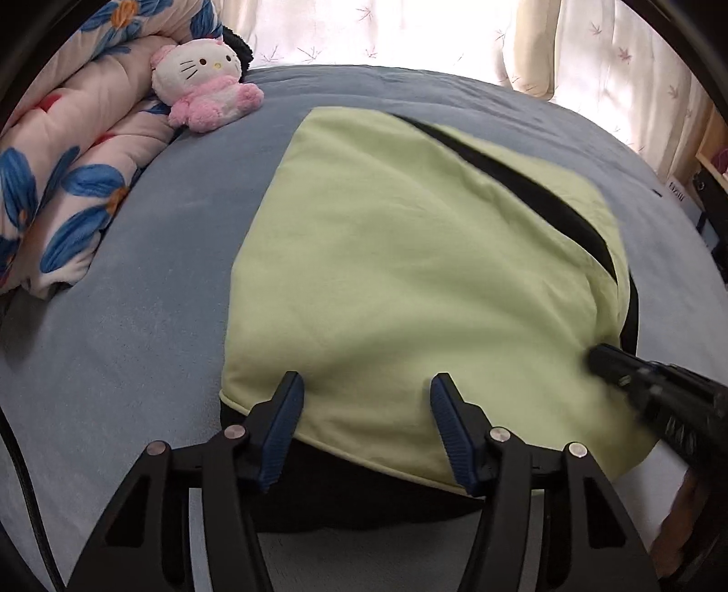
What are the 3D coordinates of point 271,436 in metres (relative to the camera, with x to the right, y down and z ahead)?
(-0.028, 0.038, 0.077)

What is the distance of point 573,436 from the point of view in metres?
0.121

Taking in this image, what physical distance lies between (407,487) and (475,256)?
0.137 metres

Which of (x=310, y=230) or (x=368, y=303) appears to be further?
(x=310, y=230)

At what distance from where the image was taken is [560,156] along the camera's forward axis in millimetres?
369

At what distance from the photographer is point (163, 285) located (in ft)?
0.654

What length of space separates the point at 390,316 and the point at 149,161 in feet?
1.355

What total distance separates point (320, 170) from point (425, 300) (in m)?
0.115

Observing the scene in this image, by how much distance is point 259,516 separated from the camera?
4.93 inches

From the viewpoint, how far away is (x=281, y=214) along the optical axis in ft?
0.518

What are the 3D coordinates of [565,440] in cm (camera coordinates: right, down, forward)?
(11.9, 7.7, 12.0)

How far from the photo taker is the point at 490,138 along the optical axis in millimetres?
356

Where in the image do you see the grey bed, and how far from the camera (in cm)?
[136,318], 18.3 cm

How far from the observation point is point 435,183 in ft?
0.610

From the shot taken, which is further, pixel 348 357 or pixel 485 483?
pixel 348 357

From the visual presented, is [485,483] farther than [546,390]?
No

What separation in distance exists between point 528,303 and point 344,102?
452 mm

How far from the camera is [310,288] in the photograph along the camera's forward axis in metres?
0.133
